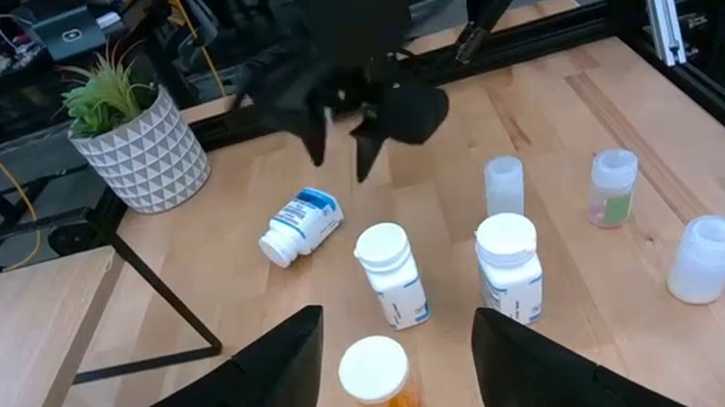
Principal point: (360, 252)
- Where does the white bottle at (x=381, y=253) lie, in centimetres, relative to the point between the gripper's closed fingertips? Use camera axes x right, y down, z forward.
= (0.6, -1.8, 21.7)
